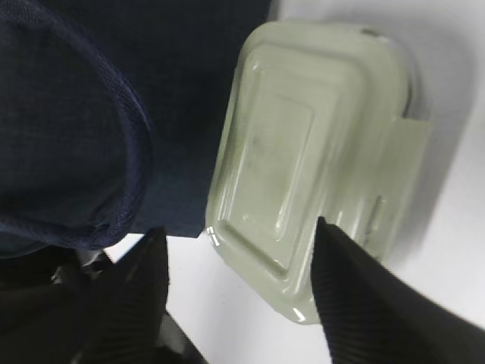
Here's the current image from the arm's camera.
Query: Left/right offset of the lunch box seen at (x=303, y=151) with respect to the end effector in millimetres? Number only. Positive means left.
Result: -30
Query: how far ahead along the gripper direction is the lunch box seen at (x=303, y=151)
Give it in millimetres. Number only.
Result: 59
